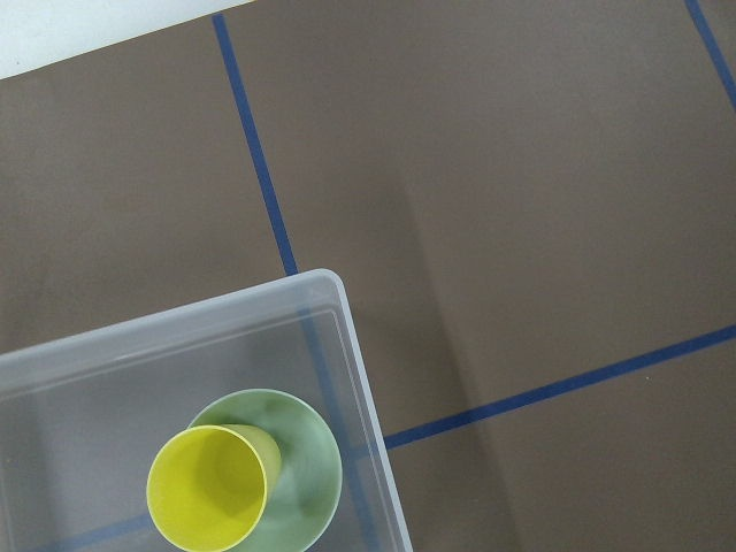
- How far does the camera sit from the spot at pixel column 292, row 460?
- 41.6 cm, roughly.
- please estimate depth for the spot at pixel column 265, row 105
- I'd say 46.4 cm.
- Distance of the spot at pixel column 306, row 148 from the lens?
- Looks like 45.7 cm.
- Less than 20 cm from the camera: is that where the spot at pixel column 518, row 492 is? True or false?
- false
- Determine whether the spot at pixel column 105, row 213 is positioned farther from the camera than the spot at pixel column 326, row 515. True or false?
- true
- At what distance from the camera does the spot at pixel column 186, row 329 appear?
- It's 42.4 cm away.
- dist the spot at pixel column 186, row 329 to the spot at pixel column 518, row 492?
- Looks like 28.6 cm.
